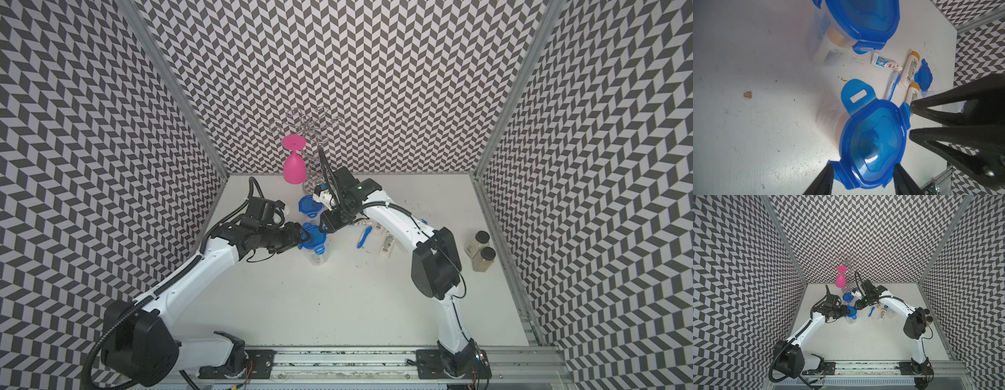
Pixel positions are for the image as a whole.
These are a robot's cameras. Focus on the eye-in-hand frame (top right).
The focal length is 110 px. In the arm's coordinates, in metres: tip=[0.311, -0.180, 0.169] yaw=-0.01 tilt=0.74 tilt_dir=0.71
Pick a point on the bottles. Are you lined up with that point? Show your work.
Bottles: pixel (910, 67)
Where the gripper would land, going straight down: (852, 160)
Error right in the picture ≈ 0.271 m
Error up in the picture ≈ 0.155 m
Picture right, in the arm's axes = (cos(yaw), sin(yaw)) = (cos(-0.01), sin(-0.01)) = (1.000, -0.010)
Picture up, in the arm's axes = (-sin(yaw), cos(yaw)) = (0.010, 1.000)
Move = error right × picture right + error up × picture up = 0.271 × (1.000, -0.010) + 0.155 × (0.010, 1.000) = (0.273, 0.152) m
New position = tip + move = (0.311, -0.180) + (0.273, 0.152) = (0.584, -0.028) m
Length of the move = √(0.273² + 0.152²) = 0.312 m
Lined up (within 0.02 m)? 0.312 ≥ 0.02, so no
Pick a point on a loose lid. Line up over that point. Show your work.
Loose lid: pixel (924, 77)
Where the gripper would land, going straight down: (852, 160)
Error right in the picture ≈ 0.378 m
Error up in the picture ≈ 0.141 m
Picture right, in the arm's axes = (cos(yaw), sin(yaw)) = (cos(-0.01), sin(-0.01)) = (1.000, -0.010)
Picture up, in the arm's axes = (-sin(yaw), cos(yaw)) = (0.010, 1.000)
Move = error right × picture right + error up × picture up = 0.378 × (1.000, -0.010) + 0.141 × (0.010, 1.000) = (0.379, 0.137) m
New position = tip + move = (0.311, -0.180) + (0.379, 0.137) = (0.690, -0.043) m
Length of the move = √(0.379² + 0.137²) = 0.403 m
Lined up already (within 0.02 m)? 0.403 ≥ 0.02, so no
